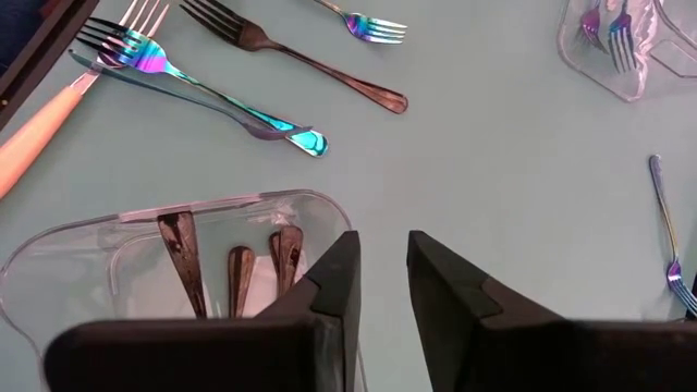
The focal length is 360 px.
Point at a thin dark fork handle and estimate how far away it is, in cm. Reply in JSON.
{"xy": [388, 98], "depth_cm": 33.5}
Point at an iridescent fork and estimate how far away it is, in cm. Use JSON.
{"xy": [673, 276], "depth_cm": 45.0}
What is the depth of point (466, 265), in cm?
8.3
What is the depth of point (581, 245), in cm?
40.6
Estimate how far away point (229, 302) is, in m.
0.282
